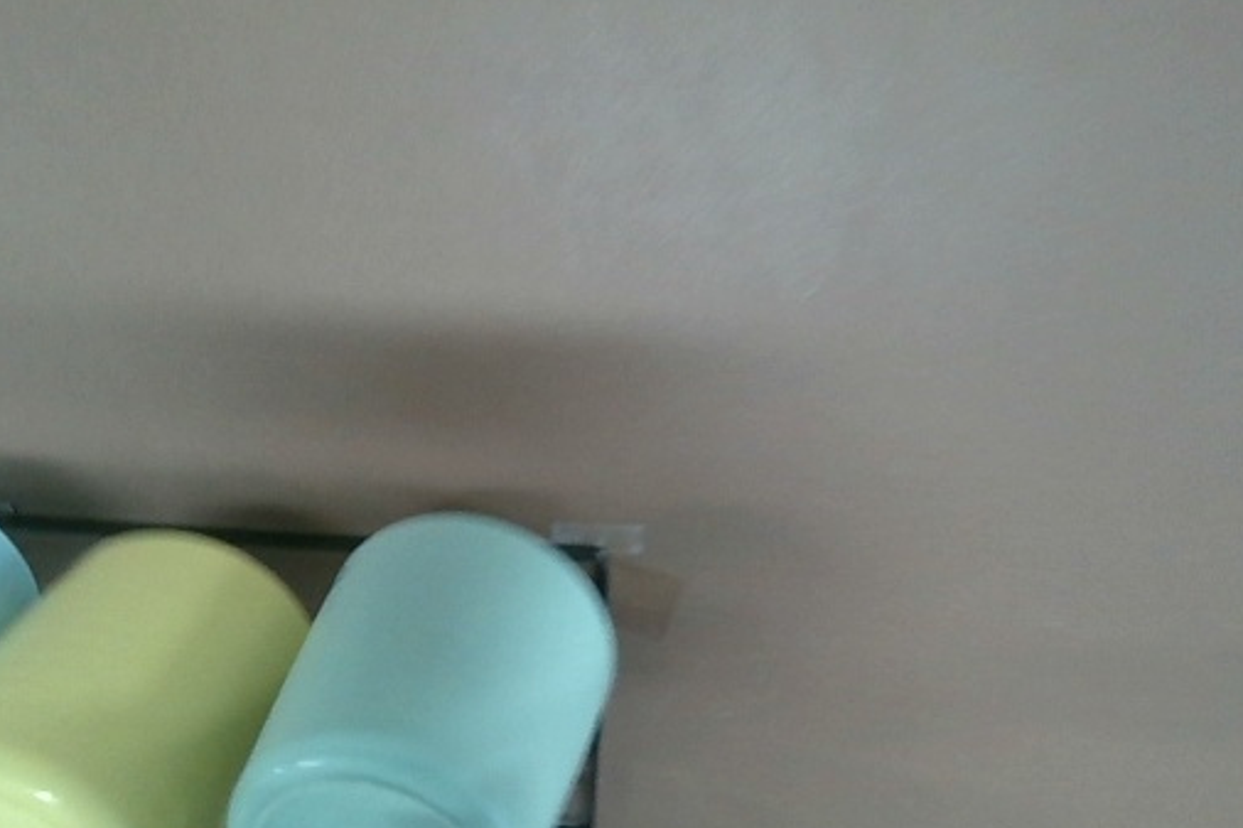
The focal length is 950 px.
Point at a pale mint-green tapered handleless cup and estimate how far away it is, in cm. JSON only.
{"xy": [416, 765], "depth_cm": 16.6}
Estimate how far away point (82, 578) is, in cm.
22.0
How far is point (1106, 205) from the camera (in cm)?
29.3
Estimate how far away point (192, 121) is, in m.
0.28
